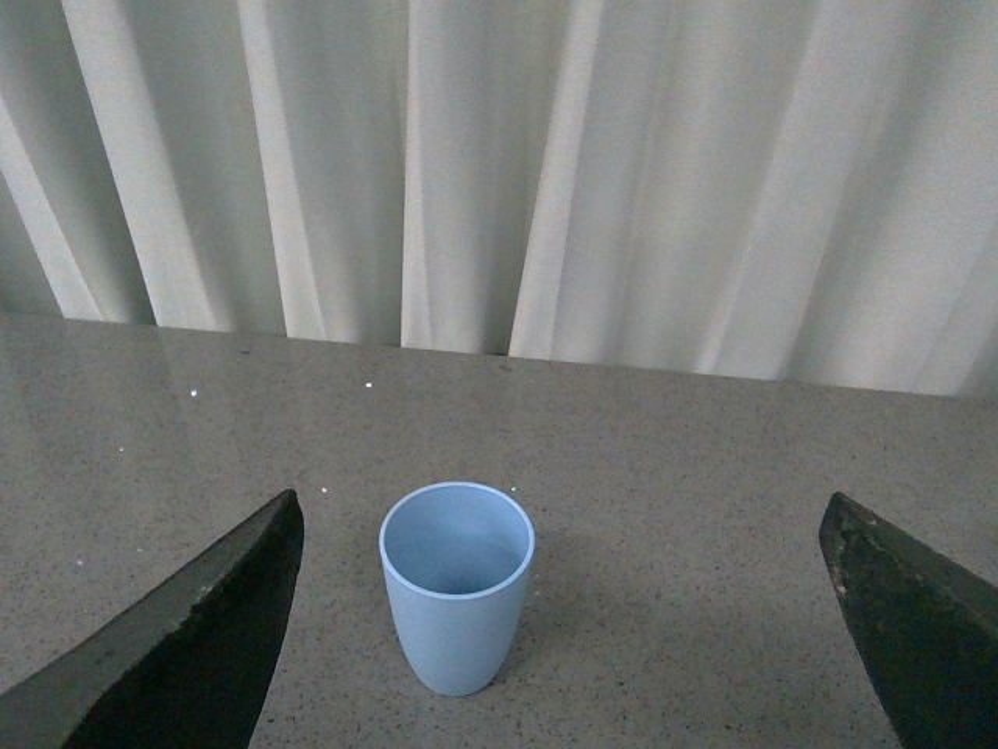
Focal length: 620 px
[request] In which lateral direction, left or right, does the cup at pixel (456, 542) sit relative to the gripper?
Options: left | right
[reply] left
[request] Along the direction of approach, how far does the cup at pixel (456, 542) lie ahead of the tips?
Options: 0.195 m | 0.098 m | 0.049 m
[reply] 0.195 m
